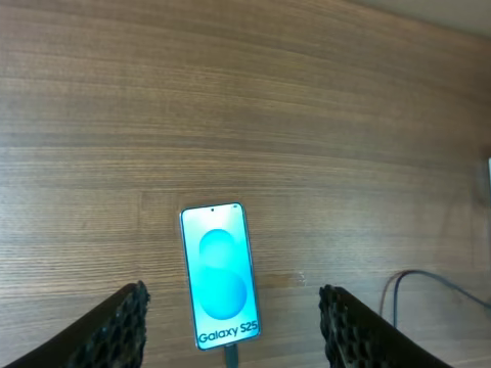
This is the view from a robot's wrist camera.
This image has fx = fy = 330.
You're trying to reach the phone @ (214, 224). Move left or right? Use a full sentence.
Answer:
With respect to the fingers, the phone is located on the left.
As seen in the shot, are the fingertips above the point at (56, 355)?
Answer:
Yes.
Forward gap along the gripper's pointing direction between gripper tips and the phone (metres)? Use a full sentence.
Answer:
The gripper's remaining advance to be level with the phone is 0.226 m.
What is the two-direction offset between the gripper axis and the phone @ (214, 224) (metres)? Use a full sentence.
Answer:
Aligning the claw with the phone @ (214, 224) in the tool frame takes 0.026 m to the left and 0.120 m down.
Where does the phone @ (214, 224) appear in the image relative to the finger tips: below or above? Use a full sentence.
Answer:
The phone @ (214, 224) appears above the finger tips in the image.
